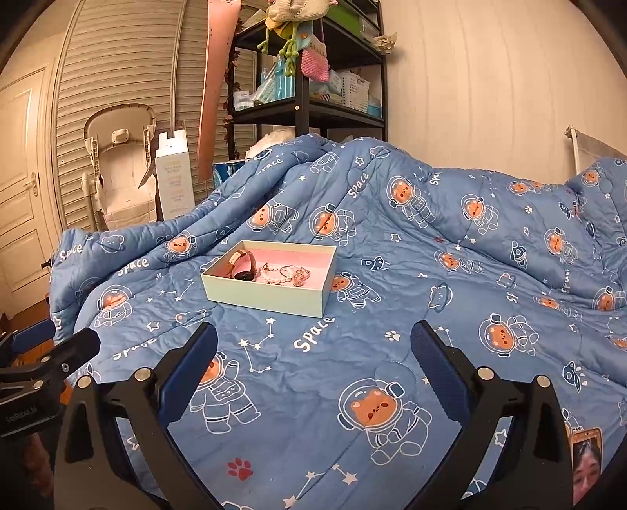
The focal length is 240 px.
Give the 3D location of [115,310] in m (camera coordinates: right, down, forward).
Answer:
(-0.333, 0.096, 0.295)

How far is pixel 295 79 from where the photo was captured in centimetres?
70.9

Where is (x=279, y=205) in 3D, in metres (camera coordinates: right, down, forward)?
(-0.073, -0.104, 0.518)

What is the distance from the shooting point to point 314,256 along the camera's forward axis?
465mm

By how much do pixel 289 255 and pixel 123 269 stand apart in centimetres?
35.4

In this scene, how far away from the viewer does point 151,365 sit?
22.7 centimetres

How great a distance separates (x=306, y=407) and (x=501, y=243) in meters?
0.519

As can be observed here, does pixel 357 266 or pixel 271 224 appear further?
pixel 271 224

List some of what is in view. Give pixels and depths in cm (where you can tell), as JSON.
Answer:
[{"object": "fine gold chain", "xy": [295, 274]}, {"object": "pearl bracelet", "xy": [269, 274]}, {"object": "blue quilt", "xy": [392, 274], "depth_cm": 44.7}, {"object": "watch", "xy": [243, 266], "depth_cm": 48.4}]

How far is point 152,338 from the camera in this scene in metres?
0.274

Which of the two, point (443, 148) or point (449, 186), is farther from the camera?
point (443, 148)

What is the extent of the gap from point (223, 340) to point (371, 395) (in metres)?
0.197

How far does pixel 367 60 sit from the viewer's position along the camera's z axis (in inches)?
43.16

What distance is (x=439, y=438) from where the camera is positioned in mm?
157

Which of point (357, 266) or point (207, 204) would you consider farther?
point (207, 204)

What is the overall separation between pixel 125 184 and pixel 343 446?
1.613 meters

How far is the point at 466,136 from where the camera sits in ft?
3.339

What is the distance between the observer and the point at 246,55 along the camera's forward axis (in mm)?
1494
